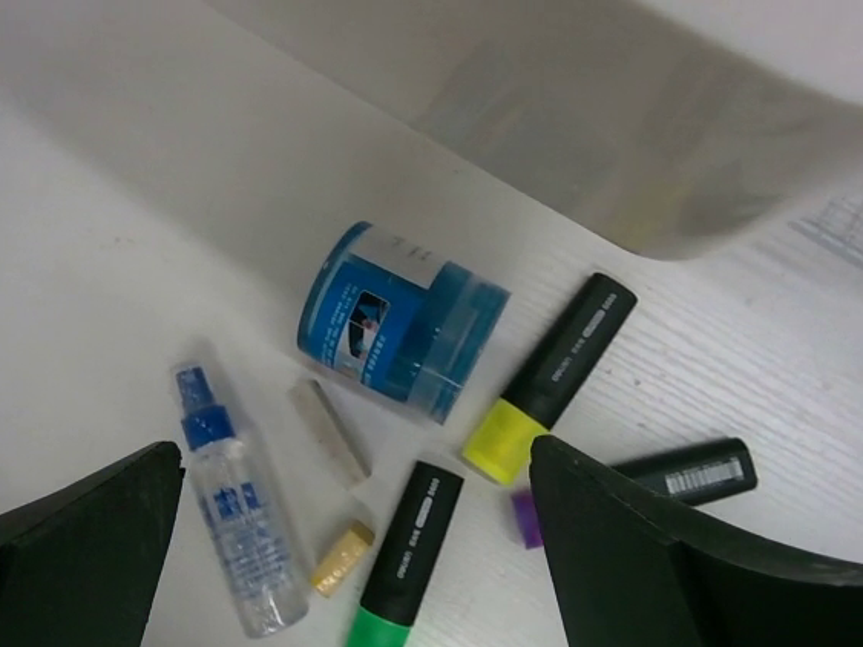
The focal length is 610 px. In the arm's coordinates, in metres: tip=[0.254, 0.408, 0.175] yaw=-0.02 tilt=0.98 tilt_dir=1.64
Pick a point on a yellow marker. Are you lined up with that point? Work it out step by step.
Yellow marker: pixel (554, 371)
Going straight down, the gripper lands at: (408, 440)
Error right in the picture ≈ 0.067 m
Error up in the picture ≈ 0.030 m
Picture right, in the arm's axes = (cos(yaw), sin(yaw)) = (cos(-0.02), sin(-0.02)) = (1.000, -0.020)
Picture up, in the arm's axes = (-sin(yaw), cos(yaw)) = (0.020, 1.000)
Move = error right × picture right + error up × picture up = 0.067 × (1.000, -0.020) + 0.030 × (0.020, 1.000) = (0.068, 0.029) m
Goal = tip + move = (0.254, 0.408) + (0.068, 0.029) = (0.322, 0.437) m
Length of the move = √(0.068² + 0.029²) = 0.074 m
Lined up (within 0.02 m)? 0.074 ≥ 0.02, so no
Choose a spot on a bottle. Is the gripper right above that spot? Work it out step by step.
Bottle: pixel (244, 520)
Going straight down, the gripper lands at: (408, 440)
Error right in the picture ≈ -0.075 m
Error up in the picture ≈ -0.036 m
Picture right, in the arm's axes = (cos(yaw), sin(yaw)) = (cos(-0.02), sin(-0.02)) = (1.000, -0.020)
Picture up, in the arm's axes = (-sin(yaw), cos(yaw)) = (0.020, 1.000)
Move = error right × picture right + error up × picture up = -0.075 × (1.000, -0.020) + (-0.036) × (0.020, 1.000) = (-0.076, -0.034) m
Goal = tip + move = (0.254, 0.408) + (-0.076, -0.034) = (0.178, 0.374) m
Length of the move = √((-0.076)² + (-0.034)²) = 0.083 m
Lined up (within 0.02 m)? 0.083 ≥ 0.02, so no
